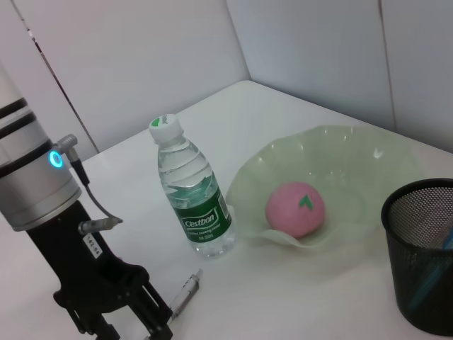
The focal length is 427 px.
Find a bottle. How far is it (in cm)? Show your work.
Position in the image: (192, 192)
Endpoints: (165, 196), (215, 176)
Span in pixels = √((215 - 165)² + (196 - 176)²) = 54 px
Real span ≈ 5.9 cm
Depth = focal length × real span / span in pixels = 427 × 5.9 / 54 = 46.7 cm
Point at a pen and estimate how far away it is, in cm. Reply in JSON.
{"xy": [185, 293], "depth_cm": 47.2}
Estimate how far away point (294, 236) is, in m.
0.477
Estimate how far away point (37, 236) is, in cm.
35.6
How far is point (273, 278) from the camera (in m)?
0.461
